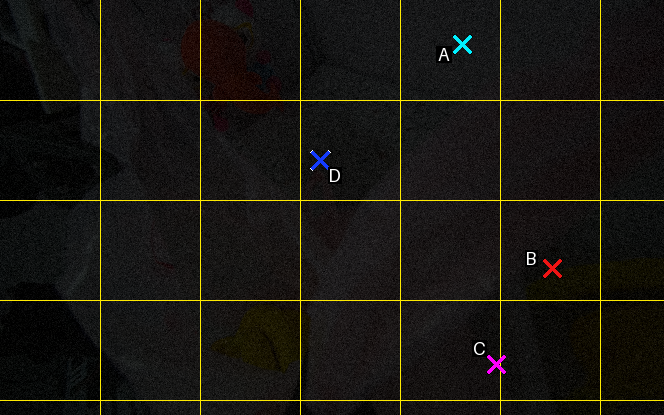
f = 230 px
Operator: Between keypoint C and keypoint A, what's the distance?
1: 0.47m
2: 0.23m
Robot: 1
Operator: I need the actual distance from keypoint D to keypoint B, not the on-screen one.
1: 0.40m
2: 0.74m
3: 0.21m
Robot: 1
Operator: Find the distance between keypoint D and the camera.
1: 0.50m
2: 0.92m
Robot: 1
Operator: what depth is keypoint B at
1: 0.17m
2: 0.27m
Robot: 2
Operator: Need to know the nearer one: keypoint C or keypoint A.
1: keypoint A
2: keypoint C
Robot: 2
